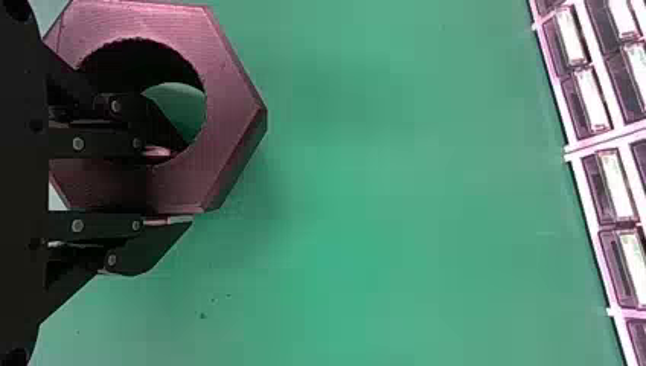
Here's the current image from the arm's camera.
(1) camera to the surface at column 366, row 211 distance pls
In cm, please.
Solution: About 23.6 cm.
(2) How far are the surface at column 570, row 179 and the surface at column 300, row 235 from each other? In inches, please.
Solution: About 12.5 in.
